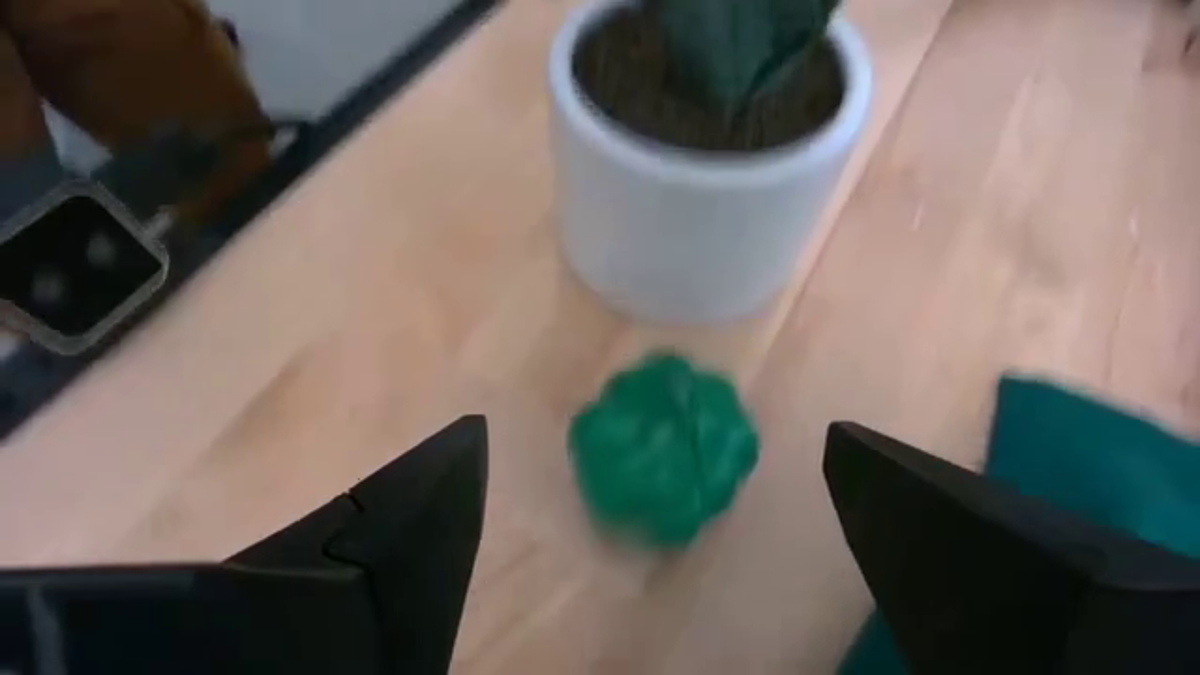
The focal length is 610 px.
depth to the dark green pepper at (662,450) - 14.2 cm.
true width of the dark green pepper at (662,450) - 4.9 cm.
